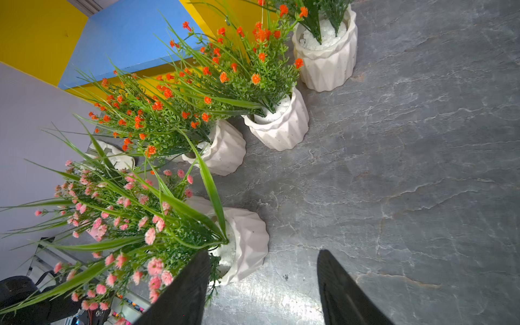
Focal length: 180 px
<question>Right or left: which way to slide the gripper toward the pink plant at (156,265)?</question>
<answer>Left.</answer>
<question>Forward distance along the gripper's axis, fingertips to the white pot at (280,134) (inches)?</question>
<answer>About 7.2 inches.</answer>
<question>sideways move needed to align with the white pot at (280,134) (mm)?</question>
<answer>26 millimetres right.</answer>
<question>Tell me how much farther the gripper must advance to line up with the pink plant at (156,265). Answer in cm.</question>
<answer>About 1.7 centimetres.</answer>
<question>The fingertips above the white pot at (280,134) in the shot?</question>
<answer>No.</answer>
